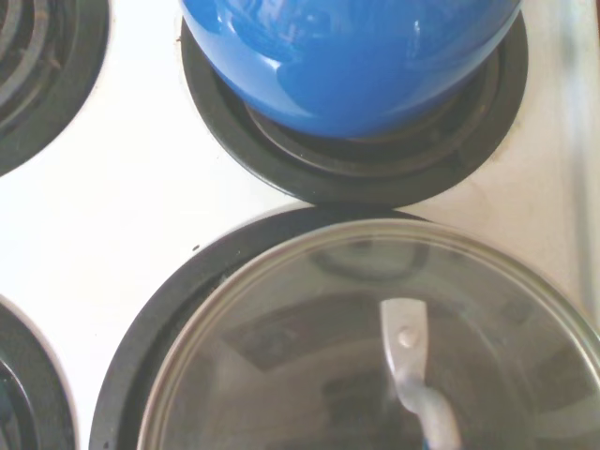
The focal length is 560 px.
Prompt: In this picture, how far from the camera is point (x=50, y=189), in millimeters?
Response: 307 mm

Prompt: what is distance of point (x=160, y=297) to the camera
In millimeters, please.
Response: 286 mm

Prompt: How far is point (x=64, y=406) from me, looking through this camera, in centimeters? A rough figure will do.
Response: 28 cm

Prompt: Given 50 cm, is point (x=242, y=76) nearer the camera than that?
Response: yes

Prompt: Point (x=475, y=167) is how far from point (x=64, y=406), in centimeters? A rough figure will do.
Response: 25 cm

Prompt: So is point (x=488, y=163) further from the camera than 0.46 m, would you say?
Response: no

